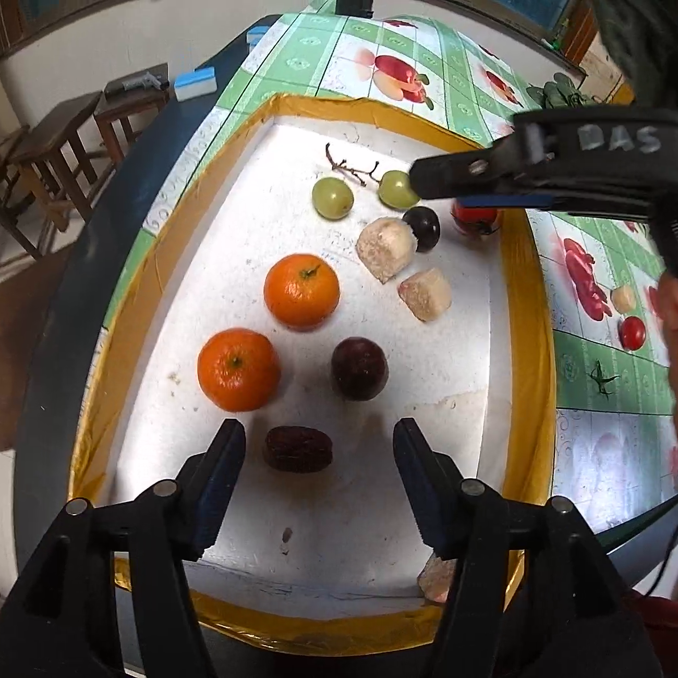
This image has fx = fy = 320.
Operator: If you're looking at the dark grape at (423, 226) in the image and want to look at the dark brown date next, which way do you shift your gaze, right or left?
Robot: left
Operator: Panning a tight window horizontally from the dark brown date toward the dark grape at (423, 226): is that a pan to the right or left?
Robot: right
